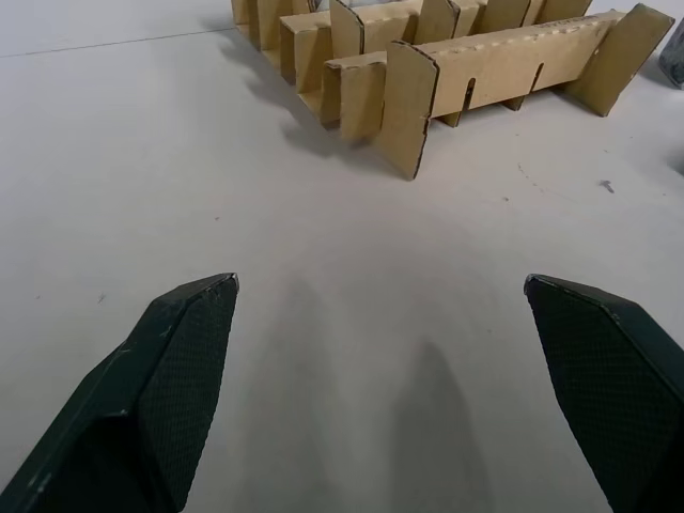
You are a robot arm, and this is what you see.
In this image, the depth of the spot at pixel x=373, y=95 is roughly 17 cm.
In this image, the depth of the tray located at x=470, y=64 is roughly 19 cm.
In this image, the depth of the spot at pixel x=563, y=246 is roughly 15 cm.
In this image, the depth of the spot at pixel x=284, y=99 is roughly 20 cm.
In this image, the depth of the spot at pixel x=284, y=281 is roughly 13 cm.
In this image, the depth of the spot at pixel x=145, y=369 is roughly 6 cm.
